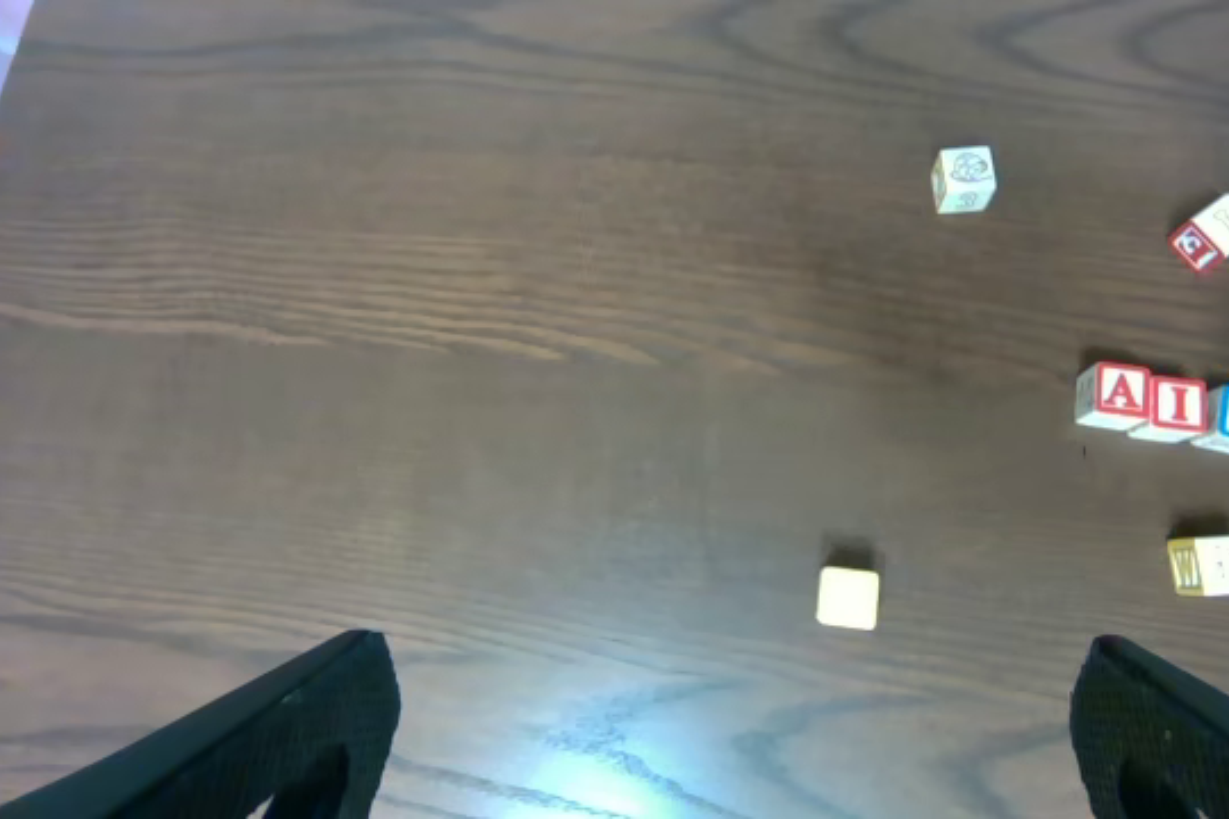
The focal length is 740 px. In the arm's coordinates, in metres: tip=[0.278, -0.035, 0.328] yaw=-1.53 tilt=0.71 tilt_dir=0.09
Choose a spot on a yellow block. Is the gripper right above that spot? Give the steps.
Yellow block: at (847, 597)
Spot straight below the gripper: (747, 617)
Error right in the image ≈ 0.054 m
Error up in the image ≈ 0.013 m
Image right, in the arm's axes = (cos(yaw), sin(yaw)) = (cos(-1.53), sin(-1.53)) = (0.041, -0.999)
Image up, in the arm's axes = (-sin(yaw), cos(yaw)) = (0.999, 0.041)
Move = error right × image right + error up × image up = 0.054 × (0.041, -0.999) + 0.013 × (0.999, 0.041) = (0.015, -0.053) m
New position = tip + move = (0.278, -0.035) + (0.015, -0.053) = (0.293, -0.088) m
Distance to move = √(0.015² + (-0.053)²) = 0.055 m
Lined up (within 0.02 m)? 0.055 ≥ 0.02, so no
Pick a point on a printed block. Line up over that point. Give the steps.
Printed block: at (1216, 565)
Spot straight below the gripper: (747, 617)
Error right in the image ≈ 0.246 m
Error up in the image ≈ 0.030 m
Image right, in the arm's axes = (cos(yaw), sin(yaw)) = (cos(-1.53), sin(-1.53)) = (0.041, -0.999)
Image up, in the arm's axes = (-sin(yaw), cos(yaw)) = (0.999, 0.041)
Move = error right × image right + error up × image up = 0.246 × (0.041, -0.999) + 0.030 × (0.999, 0.041) = (0.040, -0.245) m
New position = tip + move = (0.278, -0.035) + (0.040, -0.245) = (0.318, -0.280) m
Distance to move = √(0.040² + (-0.245)²) = 0.248 m
Lined up to begin with (within 0.02 m)? 0.248 ≥ 0.02, so no
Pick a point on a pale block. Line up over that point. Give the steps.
Pale block: at (966, 178)
Spot straight below the gripper: (747, 617)
Error right in the image ≈ 0.131 m
Error up in the image ≈ 0.257 m
Image right, in the arm's axes = (cos(yaw), sin(yaw)) = (cos(-1.53), sin(-1.53)) = (0.041, -0.999)
Image up, in the arm's axes = (-sin(yaw), cos(yaw)) = (0.999, 0.041)
Move = error right × image right + error up × image up = 0.131 × (0.041, -0.999) + 0.257 × (0.999, 0.041) = (0.262, -0.120) m
New position = tip + move = (0.278, -0.035) + (0.262, -0.120) = (0.540, -0.155) m
Distance to move = √(0.262² + (-0.120)²) = 0.288 m
Lined up to begin with (within 0.02 m)? 0.288 ≥ 0.02, so no
